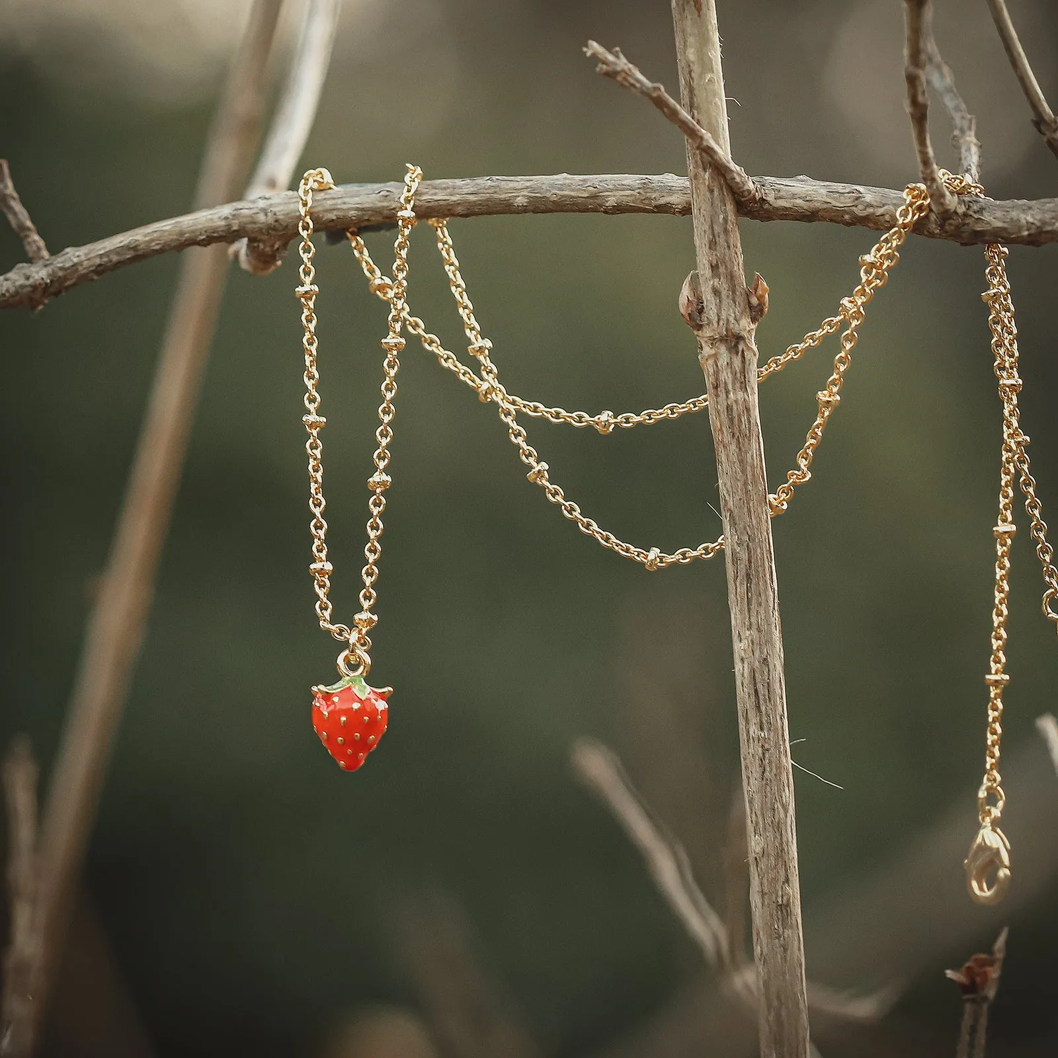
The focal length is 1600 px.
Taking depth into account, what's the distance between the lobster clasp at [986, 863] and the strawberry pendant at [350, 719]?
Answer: 0.087 m
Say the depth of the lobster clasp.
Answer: 0.210 m
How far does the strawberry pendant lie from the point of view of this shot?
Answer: 0.217 m
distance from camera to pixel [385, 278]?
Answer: 0.218 m
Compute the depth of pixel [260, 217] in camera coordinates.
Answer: 0.215 m
